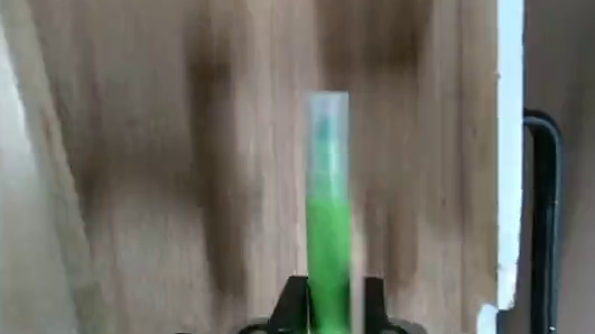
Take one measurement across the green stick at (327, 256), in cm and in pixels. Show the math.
Real size ~ 1.4 cm
Edge pixels: (307, 257), (351, 256)
Size in the image = sqrt((351 - 307)**2 + (257 - 256)**2) = 44 px
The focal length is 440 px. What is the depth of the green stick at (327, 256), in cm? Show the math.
Depth = focal length * real size / size in the image = 440 * 1.4 / 44 = 14.0 cm
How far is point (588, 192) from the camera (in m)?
0.348
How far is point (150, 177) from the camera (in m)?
0.199
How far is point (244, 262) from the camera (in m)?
0.210
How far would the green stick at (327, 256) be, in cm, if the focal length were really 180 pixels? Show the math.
Depth = focal length * real size / size in the image = 180 * 1.4 / 44 = 5.7 cm
